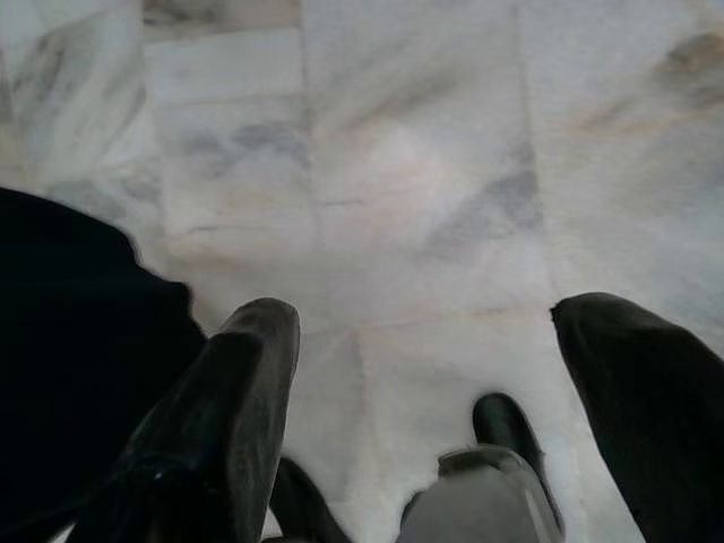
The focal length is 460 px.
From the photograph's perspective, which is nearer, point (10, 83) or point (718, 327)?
point (718, 327)

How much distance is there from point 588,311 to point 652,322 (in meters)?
0.013

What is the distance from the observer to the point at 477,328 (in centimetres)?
62.2

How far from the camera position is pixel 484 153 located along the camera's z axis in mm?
629

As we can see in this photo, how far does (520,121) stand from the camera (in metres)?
0.619

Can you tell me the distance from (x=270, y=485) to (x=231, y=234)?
2.253 ft

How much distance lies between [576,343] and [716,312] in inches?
24.30

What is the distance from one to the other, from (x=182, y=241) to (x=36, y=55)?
47.8cm

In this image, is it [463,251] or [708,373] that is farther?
[463,251]

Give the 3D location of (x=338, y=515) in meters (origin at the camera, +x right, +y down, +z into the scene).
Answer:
(-0.032, 0.360, 0.655)

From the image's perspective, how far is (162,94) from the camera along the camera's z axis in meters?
0.812

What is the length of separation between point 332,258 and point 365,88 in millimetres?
256

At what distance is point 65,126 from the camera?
2.794 ft

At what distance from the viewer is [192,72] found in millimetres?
797

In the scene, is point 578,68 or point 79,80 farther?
point 79,80

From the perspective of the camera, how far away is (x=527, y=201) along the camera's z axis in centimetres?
61.5

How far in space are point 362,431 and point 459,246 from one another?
0.299m

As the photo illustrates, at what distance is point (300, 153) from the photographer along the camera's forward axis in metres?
0.701

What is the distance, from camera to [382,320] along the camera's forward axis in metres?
0.653

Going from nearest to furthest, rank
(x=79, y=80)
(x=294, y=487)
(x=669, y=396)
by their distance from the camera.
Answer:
1. (x=669, y=396)
2. (x=294, y=487)
3. (x=79, y=80)

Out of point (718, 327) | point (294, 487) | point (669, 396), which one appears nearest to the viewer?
point (669, 396)

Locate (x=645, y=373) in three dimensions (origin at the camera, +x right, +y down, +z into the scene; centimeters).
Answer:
(4.3, 1.6, 6.9)

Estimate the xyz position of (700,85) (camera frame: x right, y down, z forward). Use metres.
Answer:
(0.428, -0.228, 0.571)
